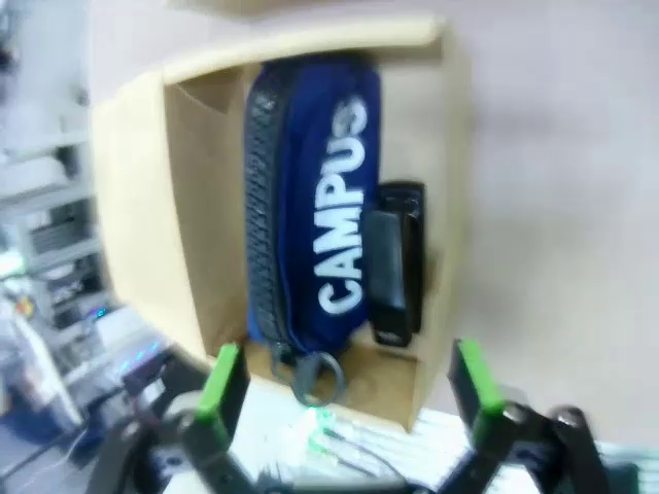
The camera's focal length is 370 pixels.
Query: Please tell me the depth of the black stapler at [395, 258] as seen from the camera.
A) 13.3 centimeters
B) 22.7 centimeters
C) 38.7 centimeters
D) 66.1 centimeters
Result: B)
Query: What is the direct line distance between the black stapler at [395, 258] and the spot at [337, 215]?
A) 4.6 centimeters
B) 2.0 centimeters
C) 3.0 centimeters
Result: A)
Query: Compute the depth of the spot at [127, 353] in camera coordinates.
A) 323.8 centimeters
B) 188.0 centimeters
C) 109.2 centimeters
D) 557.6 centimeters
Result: B)
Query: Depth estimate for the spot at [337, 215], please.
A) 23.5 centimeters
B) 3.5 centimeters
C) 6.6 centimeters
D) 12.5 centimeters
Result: A)
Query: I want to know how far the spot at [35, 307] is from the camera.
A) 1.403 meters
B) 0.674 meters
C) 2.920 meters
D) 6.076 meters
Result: A)
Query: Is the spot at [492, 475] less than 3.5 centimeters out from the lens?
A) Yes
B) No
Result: B)
